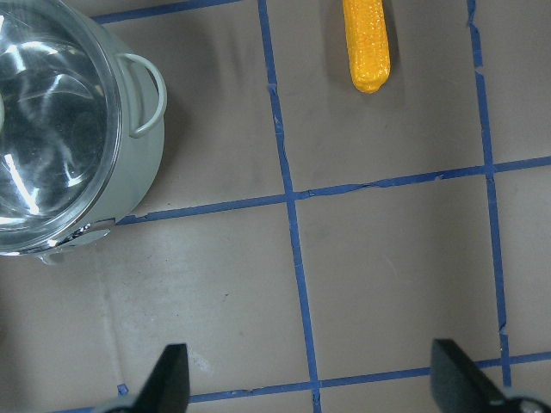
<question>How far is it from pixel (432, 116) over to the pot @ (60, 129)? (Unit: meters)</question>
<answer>The pot @ (60, 129) lies at a distance from pixel (432, 116) of about 0.399 meters.</answer>
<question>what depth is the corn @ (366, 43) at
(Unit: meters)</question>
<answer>From the viewpoint of this photo, the corn @ (366, 43) is 0.422 meters away.</answer>
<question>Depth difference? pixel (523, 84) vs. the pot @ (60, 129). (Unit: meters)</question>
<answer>The front-to-back separation from the pot @ (60, 129) back to pixel (523, 84) is 0.067 meters.</answer>
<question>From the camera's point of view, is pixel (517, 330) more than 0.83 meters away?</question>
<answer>no</answer>
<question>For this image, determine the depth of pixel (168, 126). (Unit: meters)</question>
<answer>The distance from the camera to pixel (168, 126) is 0.473 meters.</answer>
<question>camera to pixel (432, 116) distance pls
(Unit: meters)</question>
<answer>Pixel (432, 116) lies at roughly 0.462 meters from the camera.</answer>
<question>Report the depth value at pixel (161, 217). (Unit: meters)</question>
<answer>The range from the camera to pixel (161, 217) is 0.484 meters.</answer>
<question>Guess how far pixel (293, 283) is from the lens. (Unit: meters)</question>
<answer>The camera is separated from pixel (293, 283) by 0.486 meters.</answer>
